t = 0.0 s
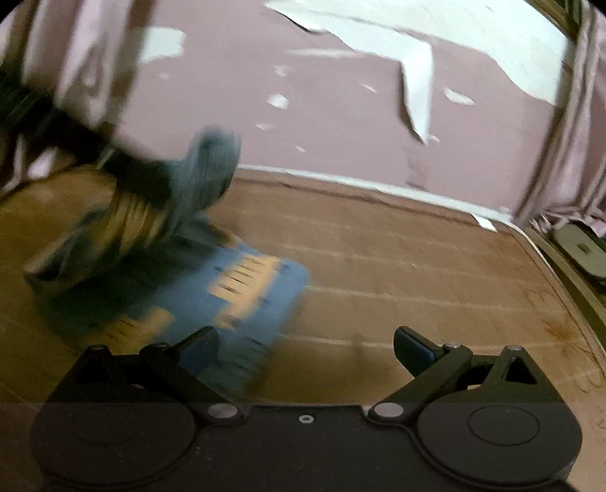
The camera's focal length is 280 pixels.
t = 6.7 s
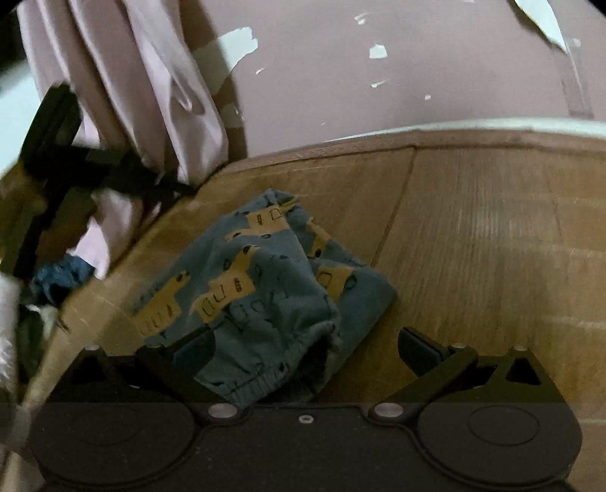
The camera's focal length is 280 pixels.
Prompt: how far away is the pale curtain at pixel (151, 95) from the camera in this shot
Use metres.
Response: 0.434 meters

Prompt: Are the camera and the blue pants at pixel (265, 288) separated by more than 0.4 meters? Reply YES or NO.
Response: NO

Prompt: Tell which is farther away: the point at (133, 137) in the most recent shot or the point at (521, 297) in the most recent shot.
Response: The point at (133, 137) in the most recent shot

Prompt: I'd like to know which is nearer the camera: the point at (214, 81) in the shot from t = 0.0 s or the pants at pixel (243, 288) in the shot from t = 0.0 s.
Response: The pants at pixel (243, 288) in the shot from t = 0.0 s

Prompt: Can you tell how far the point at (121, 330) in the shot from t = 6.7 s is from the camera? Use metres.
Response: 0.324 meters

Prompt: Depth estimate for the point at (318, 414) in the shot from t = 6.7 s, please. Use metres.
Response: 0.055 meters

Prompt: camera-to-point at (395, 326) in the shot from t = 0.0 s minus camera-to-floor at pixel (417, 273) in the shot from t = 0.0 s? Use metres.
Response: -0.071 meters

